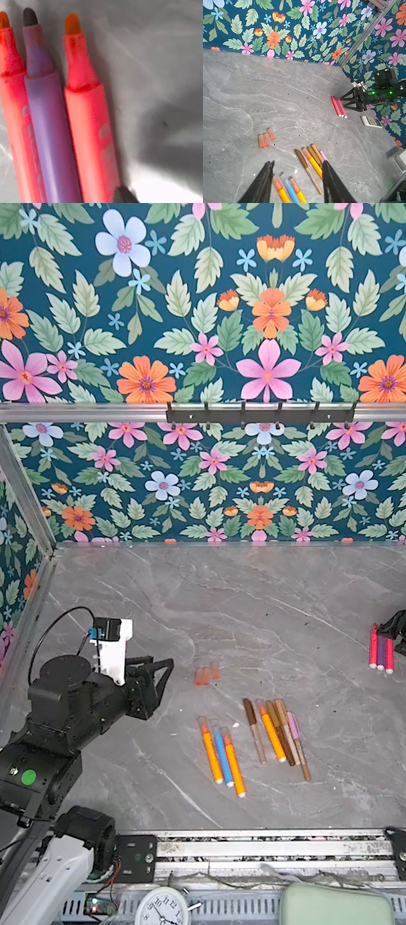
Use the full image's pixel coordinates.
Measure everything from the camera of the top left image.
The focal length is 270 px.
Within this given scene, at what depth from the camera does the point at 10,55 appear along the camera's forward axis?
4.46 inches

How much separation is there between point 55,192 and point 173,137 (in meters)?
0.052

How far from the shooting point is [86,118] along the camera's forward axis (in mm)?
107

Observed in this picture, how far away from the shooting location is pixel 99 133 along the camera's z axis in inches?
4.31

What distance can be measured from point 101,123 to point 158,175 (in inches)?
1.16

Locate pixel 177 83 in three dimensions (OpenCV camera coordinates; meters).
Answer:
(0.024, -0.007, 0.105)

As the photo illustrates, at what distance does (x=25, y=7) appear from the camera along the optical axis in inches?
4.47

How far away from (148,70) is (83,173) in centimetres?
4.5

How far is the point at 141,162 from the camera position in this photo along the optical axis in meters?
0.121

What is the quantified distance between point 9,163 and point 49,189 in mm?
37

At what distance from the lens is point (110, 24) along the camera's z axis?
0.104 m

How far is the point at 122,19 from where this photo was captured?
0.336ft

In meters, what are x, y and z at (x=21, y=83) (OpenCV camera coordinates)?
(-0.034, -0.007, 0.115)

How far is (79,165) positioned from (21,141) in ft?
0.091

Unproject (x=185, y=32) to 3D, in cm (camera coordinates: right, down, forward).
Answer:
(2.6, -2.2, 9.8)

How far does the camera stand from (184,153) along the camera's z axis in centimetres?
11.3

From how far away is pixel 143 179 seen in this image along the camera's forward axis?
12.3 centimetres
